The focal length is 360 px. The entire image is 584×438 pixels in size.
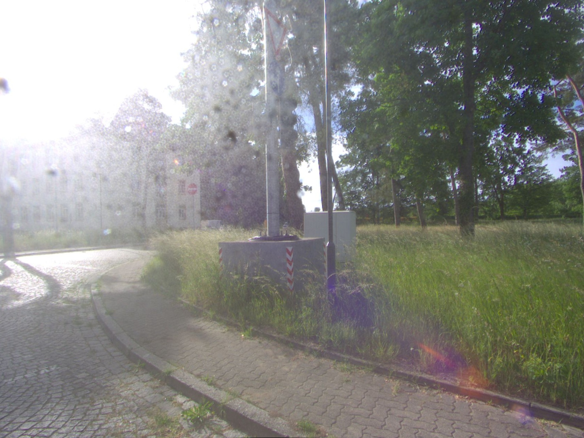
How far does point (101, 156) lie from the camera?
41.1 metres

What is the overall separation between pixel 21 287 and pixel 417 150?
1562 cm

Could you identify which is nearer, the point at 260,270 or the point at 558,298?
the point at 558,298

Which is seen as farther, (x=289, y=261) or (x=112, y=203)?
(x=112, y=203)

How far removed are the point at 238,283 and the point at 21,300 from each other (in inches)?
198

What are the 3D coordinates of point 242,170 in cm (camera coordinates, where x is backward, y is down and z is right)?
(-2003, -263, -277)

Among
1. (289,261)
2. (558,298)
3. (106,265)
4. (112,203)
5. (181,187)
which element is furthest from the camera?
(181,187)

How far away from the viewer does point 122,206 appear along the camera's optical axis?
42243 mm

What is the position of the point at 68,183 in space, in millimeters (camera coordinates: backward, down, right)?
(-43629, -4269, -28099)

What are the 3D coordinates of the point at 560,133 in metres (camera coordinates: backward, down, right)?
(-15.53, -3.41, 11.05)

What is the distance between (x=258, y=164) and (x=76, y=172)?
3404cm

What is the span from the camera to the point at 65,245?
2259 cm

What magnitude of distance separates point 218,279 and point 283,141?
246 centimetres

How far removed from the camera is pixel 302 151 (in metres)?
9.87

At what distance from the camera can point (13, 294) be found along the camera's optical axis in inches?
311

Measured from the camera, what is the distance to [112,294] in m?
7.63

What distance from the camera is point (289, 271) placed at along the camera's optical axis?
531cm

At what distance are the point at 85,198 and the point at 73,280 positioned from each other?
37.4 meters

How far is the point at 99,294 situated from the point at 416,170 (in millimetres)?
13469

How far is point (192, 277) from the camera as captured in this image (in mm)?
6634

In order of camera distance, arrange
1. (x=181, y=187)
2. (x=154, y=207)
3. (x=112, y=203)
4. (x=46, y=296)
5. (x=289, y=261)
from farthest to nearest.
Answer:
(x=181, y=187) > (x=154, y=207) > (x=112, y=203) > (x=46, y=296) > (x=289, y=261)

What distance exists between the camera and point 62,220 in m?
44.2

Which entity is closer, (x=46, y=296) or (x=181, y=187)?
(x=46, y=296)
